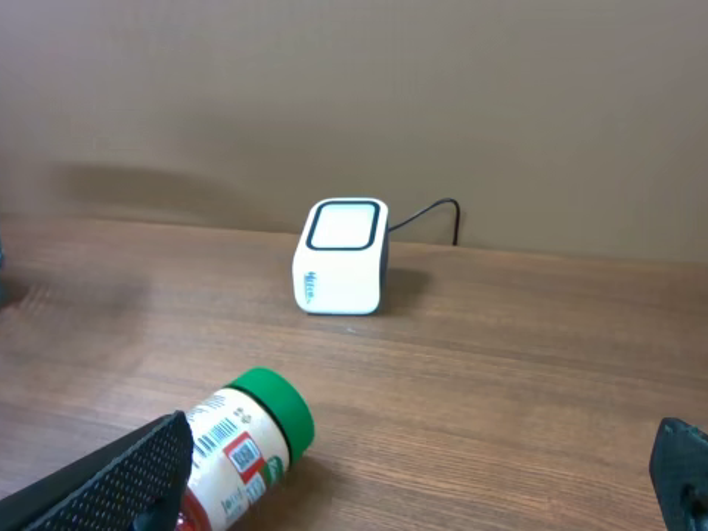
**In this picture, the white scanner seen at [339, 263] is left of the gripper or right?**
Left

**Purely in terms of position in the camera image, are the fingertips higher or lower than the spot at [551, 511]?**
Higher

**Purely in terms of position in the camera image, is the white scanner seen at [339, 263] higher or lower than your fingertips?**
Higher

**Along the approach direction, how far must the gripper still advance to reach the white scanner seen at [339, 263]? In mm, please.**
Around 361 mm

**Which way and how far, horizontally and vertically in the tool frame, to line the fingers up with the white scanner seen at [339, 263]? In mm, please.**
Left: 84 mm / down: 126 mm

